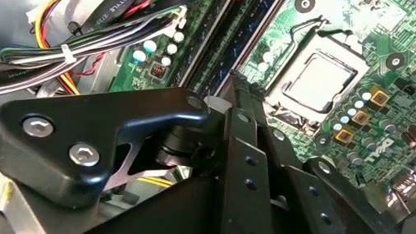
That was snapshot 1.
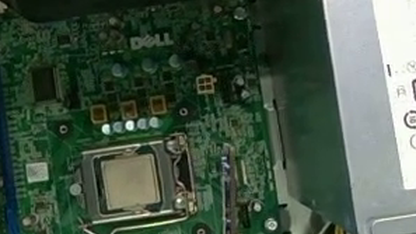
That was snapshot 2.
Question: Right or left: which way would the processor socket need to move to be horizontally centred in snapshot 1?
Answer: left

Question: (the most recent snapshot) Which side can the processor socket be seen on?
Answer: left

